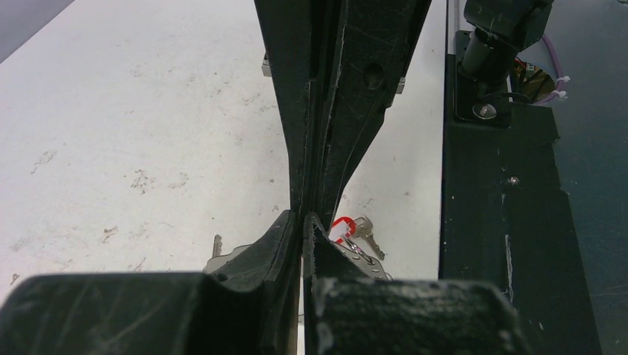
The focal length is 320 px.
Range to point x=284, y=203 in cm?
36.3 centimeters

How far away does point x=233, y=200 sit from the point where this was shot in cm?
36.6 centimeters

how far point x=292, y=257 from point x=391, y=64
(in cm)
7.8 centimeters

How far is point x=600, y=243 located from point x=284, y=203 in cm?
33.1 centimeters

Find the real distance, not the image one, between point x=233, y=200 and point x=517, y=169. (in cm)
33.4 centimeters

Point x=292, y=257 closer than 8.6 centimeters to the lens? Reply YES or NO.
NO

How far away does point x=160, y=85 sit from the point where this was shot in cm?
47.8 centimeters

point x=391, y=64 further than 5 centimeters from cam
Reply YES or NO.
YES

